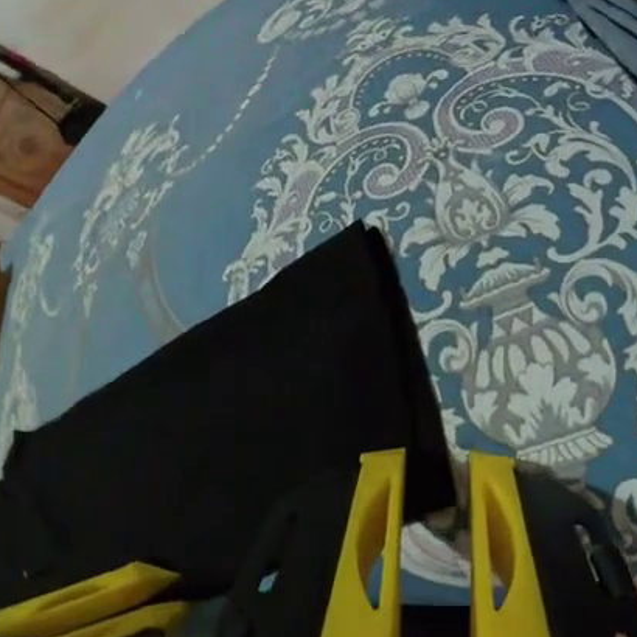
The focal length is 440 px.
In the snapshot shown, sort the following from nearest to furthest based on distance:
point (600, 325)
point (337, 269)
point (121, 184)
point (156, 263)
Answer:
point (600, 325) < point (337, 269) < point (156, 263) < point (121, 184)

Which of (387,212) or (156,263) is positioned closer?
(387,212)

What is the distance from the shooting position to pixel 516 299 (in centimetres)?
29.5

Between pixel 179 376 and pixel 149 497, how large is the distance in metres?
0.14

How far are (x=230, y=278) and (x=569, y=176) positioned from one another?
0.37m

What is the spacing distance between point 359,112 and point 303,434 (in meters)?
0.37

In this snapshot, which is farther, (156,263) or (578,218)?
(156,263)

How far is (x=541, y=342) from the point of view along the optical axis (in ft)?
0.89

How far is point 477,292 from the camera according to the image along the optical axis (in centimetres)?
31.7

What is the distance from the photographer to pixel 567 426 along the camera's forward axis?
0.24 metres

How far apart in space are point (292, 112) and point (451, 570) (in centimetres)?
57.8

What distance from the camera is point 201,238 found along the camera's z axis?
0.61 m

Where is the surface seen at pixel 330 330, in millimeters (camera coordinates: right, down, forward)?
(10, 9, 374)

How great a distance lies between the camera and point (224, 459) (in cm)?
41.3

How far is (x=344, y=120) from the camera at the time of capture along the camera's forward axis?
515 mm

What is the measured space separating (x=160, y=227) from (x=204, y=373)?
0.34m

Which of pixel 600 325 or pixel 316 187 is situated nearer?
pixel 600 325

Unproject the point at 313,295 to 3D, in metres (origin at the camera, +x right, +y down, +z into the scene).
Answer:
(-0.005, -0.020, 0.403)

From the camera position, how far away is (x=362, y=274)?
37.3 cm

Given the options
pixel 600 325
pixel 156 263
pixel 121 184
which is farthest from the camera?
pixel 121 184

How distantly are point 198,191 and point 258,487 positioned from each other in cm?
46.8

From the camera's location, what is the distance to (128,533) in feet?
1.58

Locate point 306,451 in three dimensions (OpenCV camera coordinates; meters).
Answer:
(-0.011, 0.105, 0.348)
